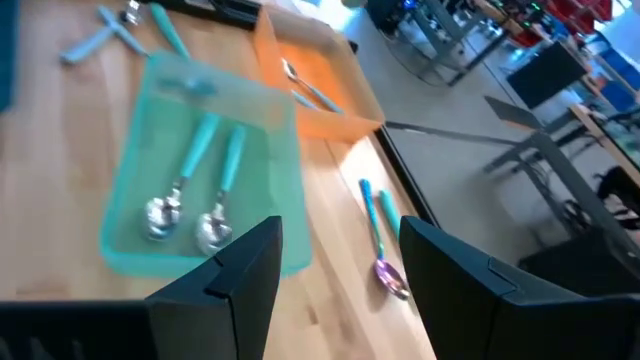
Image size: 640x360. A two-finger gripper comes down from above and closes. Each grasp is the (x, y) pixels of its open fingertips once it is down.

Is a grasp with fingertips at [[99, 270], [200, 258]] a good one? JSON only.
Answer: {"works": true}

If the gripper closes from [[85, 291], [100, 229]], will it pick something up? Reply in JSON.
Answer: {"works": false, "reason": "slips"}

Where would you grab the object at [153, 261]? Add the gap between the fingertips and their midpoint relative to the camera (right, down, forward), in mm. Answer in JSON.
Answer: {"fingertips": [[152, 292], [172, 240]], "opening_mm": 52, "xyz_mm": [-145, 80, 302]}

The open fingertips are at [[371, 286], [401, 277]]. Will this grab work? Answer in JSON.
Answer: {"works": true}

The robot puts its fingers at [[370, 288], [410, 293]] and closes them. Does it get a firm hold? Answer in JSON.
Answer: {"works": true}

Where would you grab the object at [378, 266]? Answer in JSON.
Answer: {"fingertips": [[366, 290], [406, 276]]}

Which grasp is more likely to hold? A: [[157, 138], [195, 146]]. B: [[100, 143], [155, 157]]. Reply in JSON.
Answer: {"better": "B", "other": "misses"}

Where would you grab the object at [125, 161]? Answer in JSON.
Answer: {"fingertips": [[108, 138], [151, 148]]}

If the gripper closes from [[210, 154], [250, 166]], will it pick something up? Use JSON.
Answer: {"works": true}

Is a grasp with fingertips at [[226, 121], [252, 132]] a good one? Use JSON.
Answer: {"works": false, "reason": "slips"}

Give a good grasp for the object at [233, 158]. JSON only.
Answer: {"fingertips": [[217, 152], [246, 163]]}

